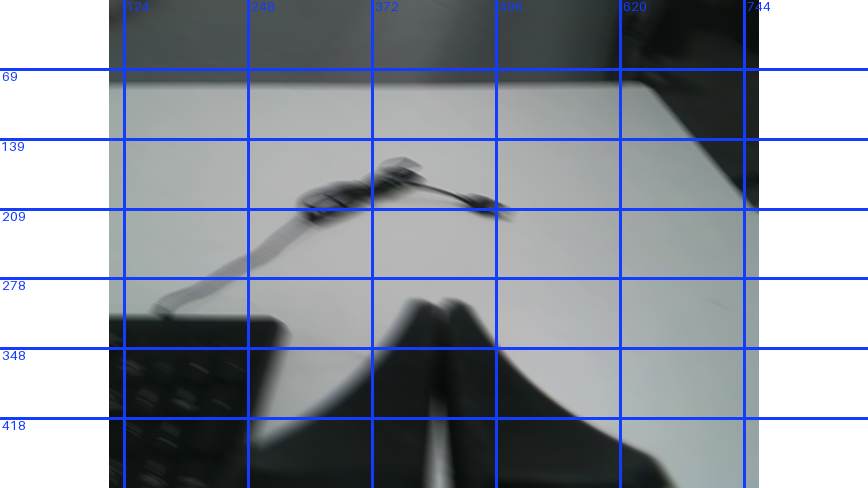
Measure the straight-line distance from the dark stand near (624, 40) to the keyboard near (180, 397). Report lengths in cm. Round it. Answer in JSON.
{"estimate_cm": 99}
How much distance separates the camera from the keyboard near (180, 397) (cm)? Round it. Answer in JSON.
{"estimate_cm": 25}
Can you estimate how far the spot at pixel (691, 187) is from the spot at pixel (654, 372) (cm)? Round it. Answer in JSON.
{"estimate_cm": 21}
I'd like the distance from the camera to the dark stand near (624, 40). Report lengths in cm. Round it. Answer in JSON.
{"estimate_cm": 98}
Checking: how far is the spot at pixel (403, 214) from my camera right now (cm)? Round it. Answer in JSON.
{"estimate_cm": 41}
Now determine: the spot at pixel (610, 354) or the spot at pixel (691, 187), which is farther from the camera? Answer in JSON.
{"estimate": "spot at pixel (691, 187)"}
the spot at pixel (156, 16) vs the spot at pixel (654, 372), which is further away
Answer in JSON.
{"estimate": "spot at pixel (156, 16)"}
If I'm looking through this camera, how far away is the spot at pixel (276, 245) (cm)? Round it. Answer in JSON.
{"estimate_cm": 38}
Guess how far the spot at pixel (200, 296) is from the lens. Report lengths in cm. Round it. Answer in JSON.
{"estimate_cm": 34}
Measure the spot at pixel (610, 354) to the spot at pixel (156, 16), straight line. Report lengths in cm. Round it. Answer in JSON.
{"estimate_cm": 102}
